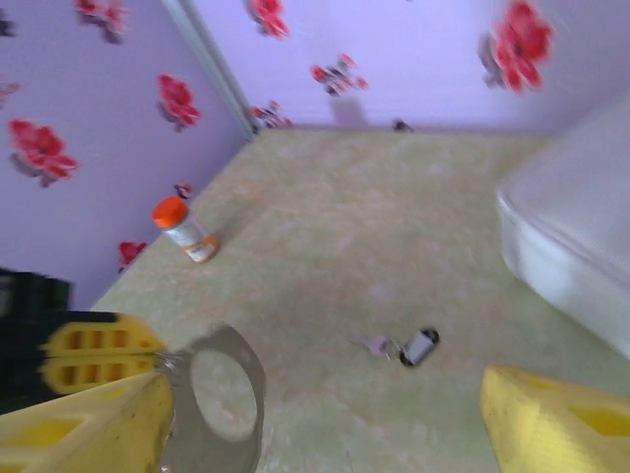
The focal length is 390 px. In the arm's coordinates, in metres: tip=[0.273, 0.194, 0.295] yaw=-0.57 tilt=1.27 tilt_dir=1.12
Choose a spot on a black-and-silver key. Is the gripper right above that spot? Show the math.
Black-and-silver key: pixel (418, 347)
Where the gripper would land: below the picture
Offset right in the picture: about -0.007 m
Offset up in the picture: about 0.164 m
Picture right, in the arm's axes = (cos(yaw), sin(yaw)) = (cos(-0.57), sin(-0.57)) = (0.842, -0.540)
Picture up, in the arm's axes = (-sin(yaw), cos(yaw)) = (0.540, 0.842)
Move = offset right * picture right + offset up * picture up = -0.007 * (0.842, -0.540) + 0.164 * (0.540, 0.842) = (0.083, 0.142) m
Goal = tip + move = (0.273, 0.194) + (0.083, 0.142) = (0.356, 0.336) m
Distance to move = sqrt(0.083^2 + 0.142^2) = 0.164 m
Lined up (within 0.02 m)? 0.164 >= 0.02, so no
